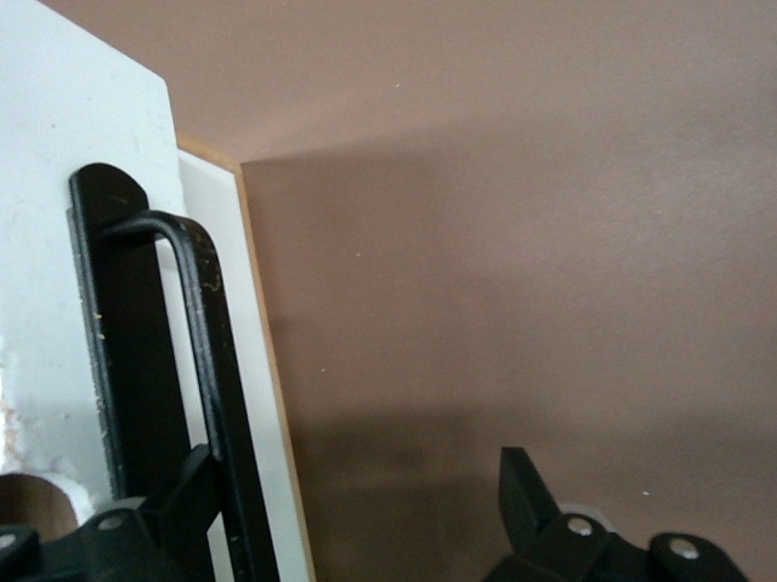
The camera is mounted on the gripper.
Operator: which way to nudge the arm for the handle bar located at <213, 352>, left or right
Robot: Left, judging by the image.
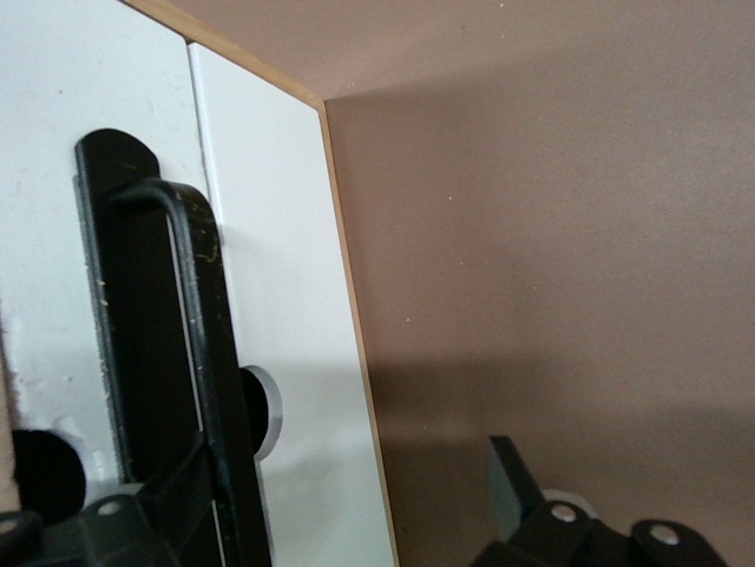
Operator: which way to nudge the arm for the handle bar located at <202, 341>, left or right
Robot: Left, judging by the image.
